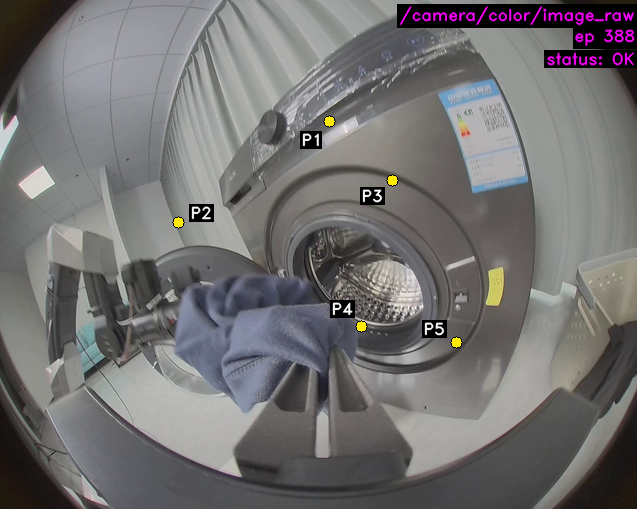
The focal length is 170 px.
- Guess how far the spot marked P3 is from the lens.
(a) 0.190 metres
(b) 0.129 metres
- (a)
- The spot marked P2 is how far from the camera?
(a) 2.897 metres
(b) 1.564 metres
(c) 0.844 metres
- (a)
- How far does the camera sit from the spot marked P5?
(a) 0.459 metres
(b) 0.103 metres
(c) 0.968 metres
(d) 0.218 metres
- (d)
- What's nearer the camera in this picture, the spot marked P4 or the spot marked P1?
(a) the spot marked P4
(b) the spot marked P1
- (b)
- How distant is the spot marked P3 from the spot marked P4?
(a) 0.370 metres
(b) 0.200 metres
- (a)
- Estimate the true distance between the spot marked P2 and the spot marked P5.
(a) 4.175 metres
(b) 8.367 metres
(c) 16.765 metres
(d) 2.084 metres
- (a)
